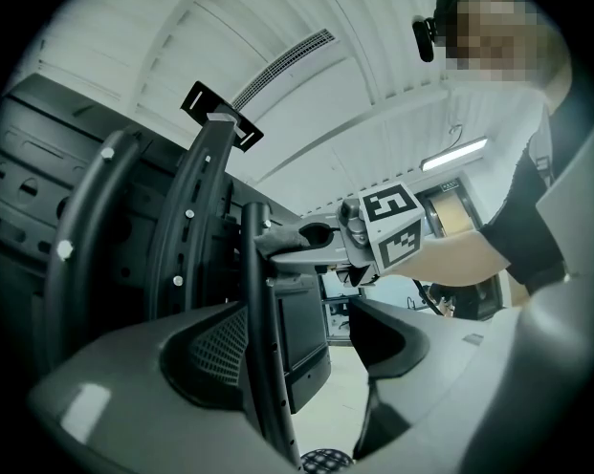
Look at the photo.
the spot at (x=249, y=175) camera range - 1565 millimeters
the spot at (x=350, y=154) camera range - 1803 millimeters
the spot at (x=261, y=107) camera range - 884 millimeters
